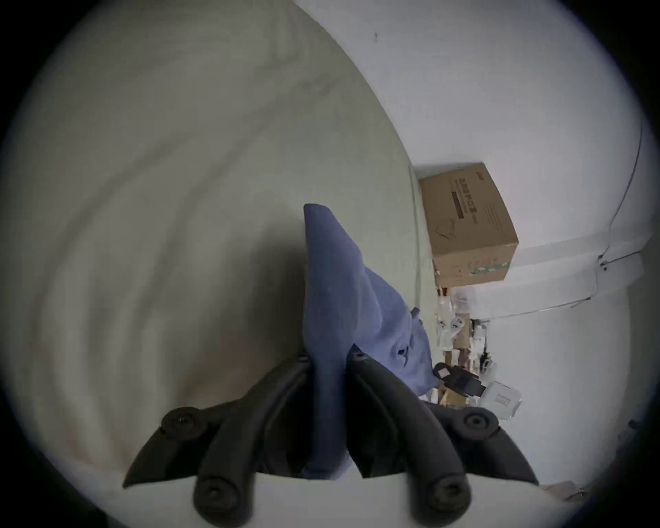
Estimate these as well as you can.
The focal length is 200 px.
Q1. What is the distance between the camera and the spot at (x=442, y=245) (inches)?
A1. roughly 36.5 in

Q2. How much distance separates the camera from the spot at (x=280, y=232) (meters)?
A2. roughly 0.142 m

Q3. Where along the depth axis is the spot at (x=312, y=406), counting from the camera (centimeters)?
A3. roughly 7.8 cm

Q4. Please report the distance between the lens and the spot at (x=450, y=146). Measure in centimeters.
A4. roughly 89.2 cm

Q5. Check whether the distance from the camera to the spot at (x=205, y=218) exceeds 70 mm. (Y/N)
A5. Y

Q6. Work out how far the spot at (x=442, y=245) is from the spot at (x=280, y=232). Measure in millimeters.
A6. roughly 1012 mm

